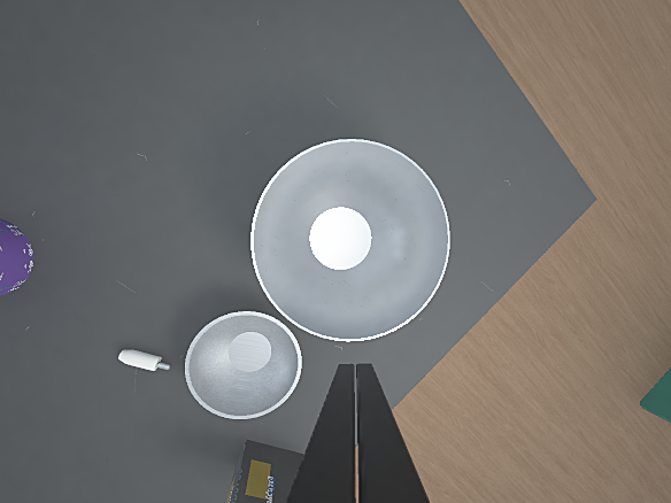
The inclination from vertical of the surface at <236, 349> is 90°.
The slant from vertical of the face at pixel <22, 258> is 4°.
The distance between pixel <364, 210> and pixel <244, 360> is 183 millimeters.
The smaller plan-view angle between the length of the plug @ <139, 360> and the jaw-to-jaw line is 22°.
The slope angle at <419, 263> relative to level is 70°.
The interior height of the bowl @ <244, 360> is 31 millimeters.
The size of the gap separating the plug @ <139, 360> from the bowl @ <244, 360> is 28 millimeters.
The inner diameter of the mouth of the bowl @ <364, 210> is 146 millimeters.
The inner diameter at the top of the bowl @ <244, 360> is 89 millimeters.
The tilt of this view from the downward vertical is 9°.
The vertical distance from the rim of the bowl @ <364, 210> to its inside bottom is 76 millimeters.
